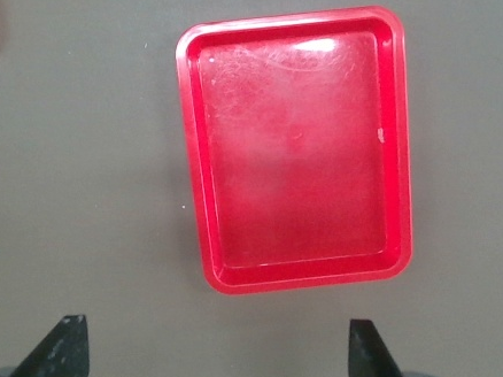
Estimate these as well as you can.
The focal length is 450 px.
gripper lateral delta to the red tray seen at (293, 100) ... right: 0.07 m
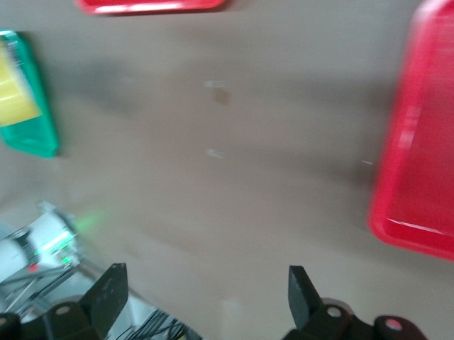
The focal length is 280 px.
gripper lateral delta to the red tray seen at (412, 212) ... right: 0.29 m
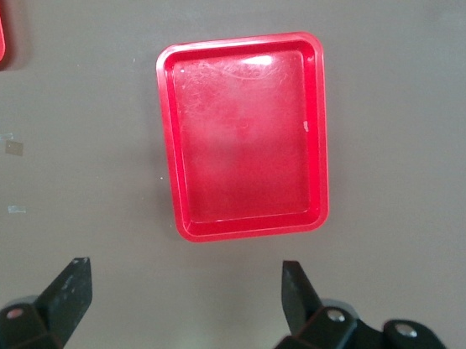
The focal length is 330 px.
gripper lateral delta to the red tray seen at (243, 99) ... right: 0.07 m
